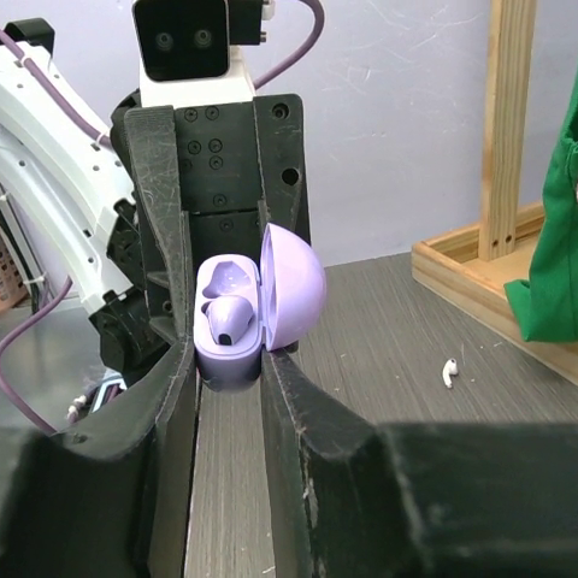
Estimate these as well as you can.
From the fingertips, the distance to the lilac charging case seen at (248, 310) comes to 0.018 m.
Along the gripper's pointing direction, the white earbud seen at (449, 370) lies ahead of the fingertips by 0.169 m.
From the hand's current position, the white earbud seen at (449, 370) is to the right.
